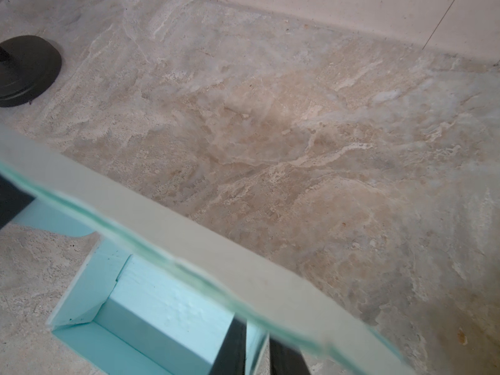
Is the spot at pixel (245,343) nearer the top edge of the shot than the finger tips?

No.

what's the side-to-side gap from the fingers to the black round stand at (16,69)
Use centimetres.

Left 32.3 centimetres.

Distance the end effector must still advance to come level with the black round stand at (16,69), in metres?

~0.280 metres.

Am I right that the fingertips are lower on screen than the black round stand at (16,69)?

Yes.

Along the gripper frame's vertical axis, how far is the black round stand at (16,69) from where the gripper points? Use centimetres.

Up 11.1 centimetres.

